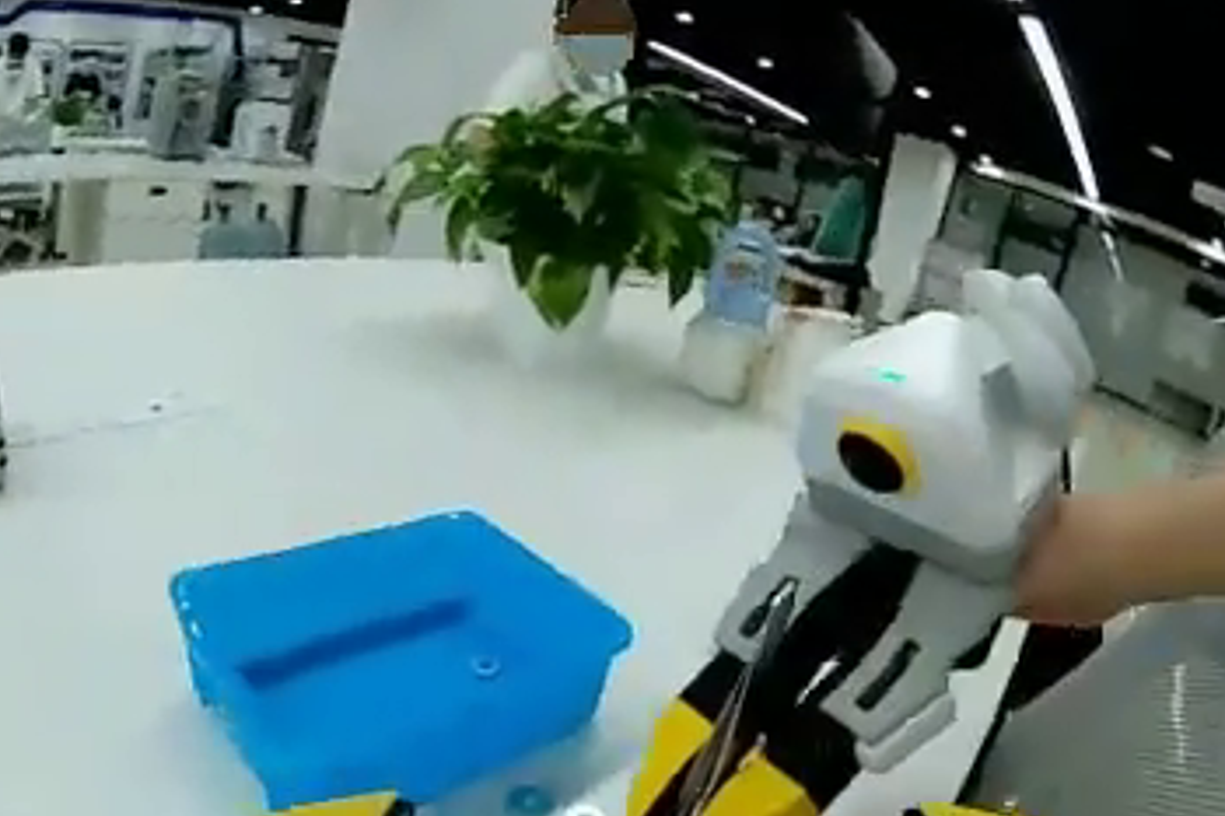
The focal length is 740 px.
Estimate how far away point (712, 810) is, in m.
0.19
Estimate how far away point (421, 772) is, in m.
0.23
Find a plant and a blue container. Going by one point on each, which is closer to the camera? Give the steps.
Plant: at (568, 187), depth ≈ 68.4 cm
Blue container: at (404, 660), depth ≈ 31.9 cm
Comparison: 31.9 < 68.4
Answer: blue container
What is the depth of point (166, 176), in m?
1.94
